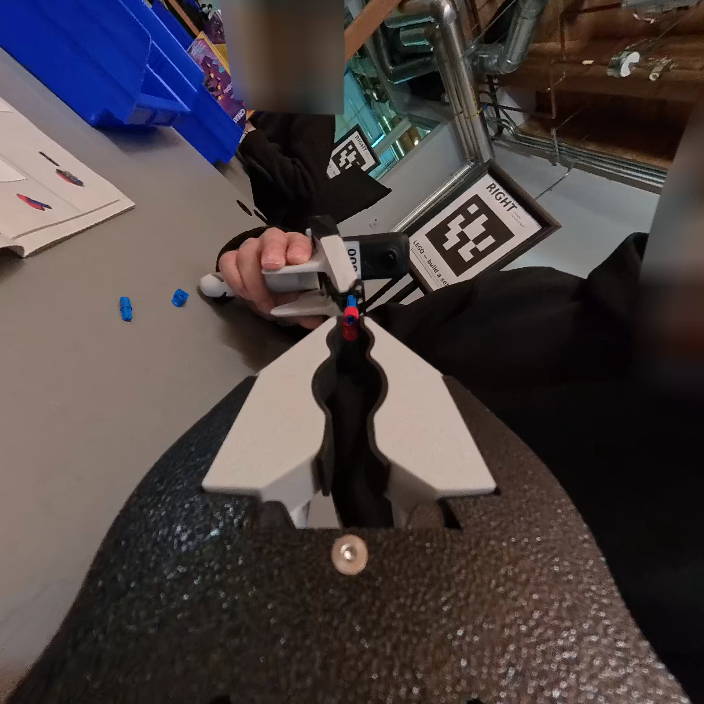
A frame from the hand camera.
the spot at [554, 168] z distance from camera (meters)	3.157
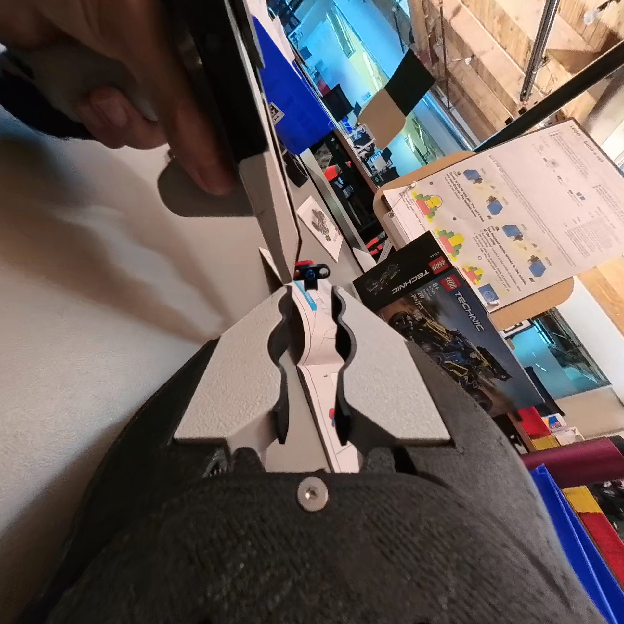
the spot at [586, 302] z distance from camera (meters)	4.794
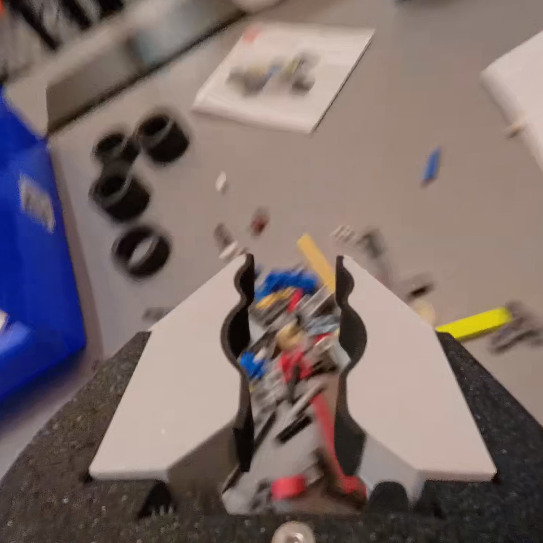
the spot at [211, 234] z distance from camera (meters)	0.274
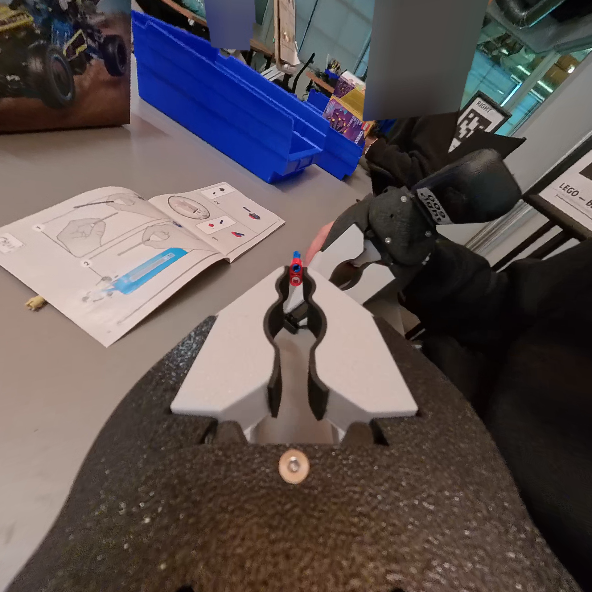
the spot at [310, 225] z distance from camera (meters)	0.386
